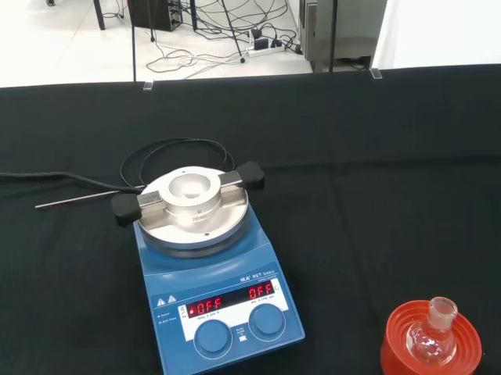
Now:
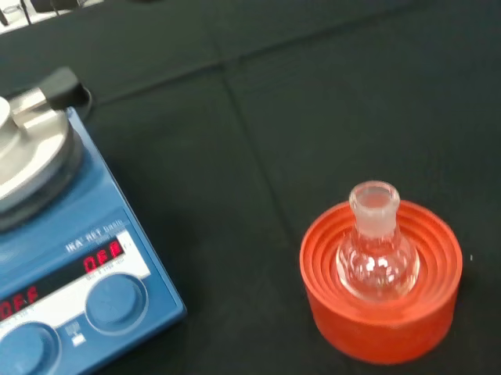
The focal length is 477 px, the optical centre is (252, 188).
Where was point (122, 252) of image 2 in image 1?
[273, 291]
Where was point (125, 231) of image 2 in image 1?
[276, 278]
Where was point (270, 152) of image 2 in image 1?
[361, 245]
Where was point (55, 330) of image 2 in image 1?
[229, 328]
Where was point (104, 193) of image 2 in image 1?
[264, 249]
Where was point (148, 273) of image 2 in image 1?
[287, 309]
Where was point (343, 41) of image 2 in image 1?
[422, 173]
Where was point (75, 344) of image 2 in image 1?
[240, 340]
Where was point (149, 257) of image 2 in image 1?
[289, 299]
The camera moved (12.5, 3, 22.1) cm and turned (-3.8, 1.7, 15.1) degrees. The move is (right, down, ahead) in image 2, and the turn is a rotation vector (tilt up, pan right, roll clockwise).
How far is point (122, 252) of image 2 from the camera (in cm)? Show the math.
Same point in image 1: (273, 291)
Lens distortion: small
With the camera's turn undone = (273, 291) rotated by (3.8, -1.7, -15.1) degrees = (280, 252)
Disparity in x = 280 - 122 = 158 px
Pixels from centre = 280 - 252 = 28 px
Depth = (focal length × move right - pixels from centre × move ahead) / disparity = (477 × 12.5 - 28 × 22.1) / 158 = (5962.5 - 618.8) / 158 = 5343.7 / 158 = 33.8 cm
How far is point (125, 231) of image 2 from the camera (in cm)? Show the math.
Same point in image 1: (276, 278)
Lens distortion: small
With the camera's turn undone = (276, 278) rotated by (3.8, -1.7, -15.1) degrees = (280, 238)
Disparity in x = 280 - 125 = 155 px
Pixels from centre = 280 - 252 = 28 px
Depth = (focal length × move right - pixels from centre × move ahead) / disparity = (477 × 12.5 - 28 × 22.1) / 155 = (5962.5 - 618.8) / 155 = 5343.7 / 155 = 34.5 cm
